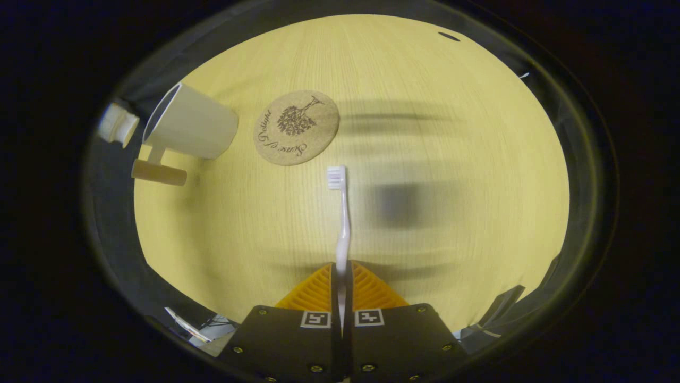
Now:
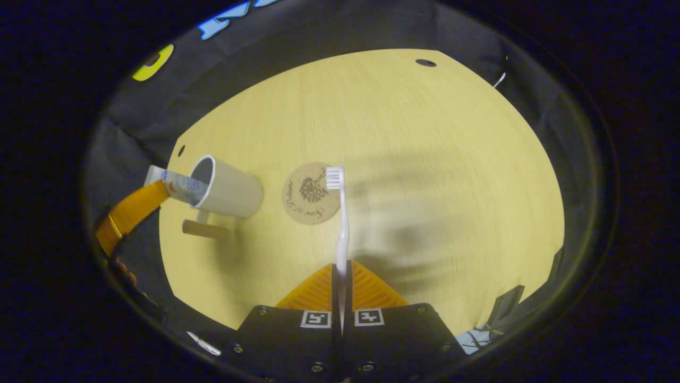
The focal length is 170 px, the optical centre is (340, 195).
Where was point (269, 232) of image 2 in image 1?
[233, 174]
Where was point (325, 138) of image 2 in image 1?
[324, 69]
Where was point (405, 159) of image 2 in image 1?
[421, 101]
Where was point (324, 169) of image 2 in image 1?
[315, 99]
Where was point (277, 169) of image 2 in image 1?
[258, 101]
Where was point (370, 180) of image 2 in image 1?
[374, 115]
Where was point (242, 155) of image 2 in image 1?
[223, 91]
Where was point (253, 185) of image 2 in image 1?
[224, 115]
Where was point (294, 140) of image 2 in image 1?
[285, 71]
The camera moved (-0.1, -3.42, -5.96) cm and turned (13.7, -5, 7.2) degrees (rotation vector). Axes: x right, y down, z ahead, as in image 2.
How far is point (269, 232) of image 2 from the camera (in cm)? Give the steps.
Match in image 1: (233, 174)
Lens distortion: too large to triangulate
Estimated depth ≈ 24.2 cm
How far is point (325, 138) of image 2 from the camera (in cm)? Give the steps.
Match in image 1: (324, 69)
Lens distortion: too large to triangulate
Estimated depth ≈ 27.1 cm
